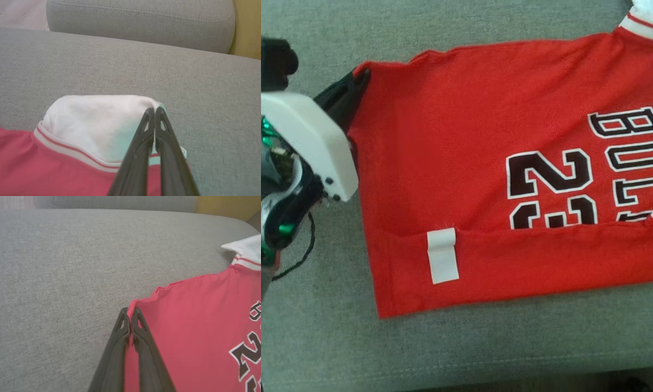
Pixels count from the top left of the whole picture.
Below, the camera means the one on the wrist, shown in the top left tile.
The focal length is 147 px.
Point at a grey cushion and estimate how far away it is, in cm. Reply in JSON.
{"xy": [141, 10], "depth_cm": 38.3}
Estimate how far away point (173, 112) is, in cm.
19.3
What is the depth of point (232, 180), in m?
0.157
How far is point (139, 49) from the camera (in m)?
0.266
